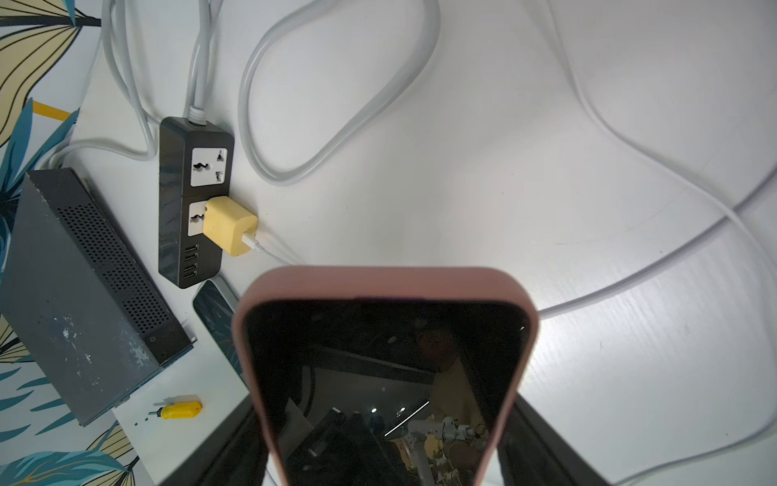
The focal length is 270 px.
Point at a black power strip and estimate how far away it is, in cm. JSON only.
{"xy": [195, 149], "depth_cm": 23.7}
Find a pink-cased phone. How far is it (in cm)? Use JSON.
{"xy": [289, 282], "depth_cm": 6.3}
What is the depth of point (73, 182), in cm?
37.4
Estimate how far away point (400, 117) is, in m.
0.198
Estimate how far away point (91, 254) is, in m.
0.353
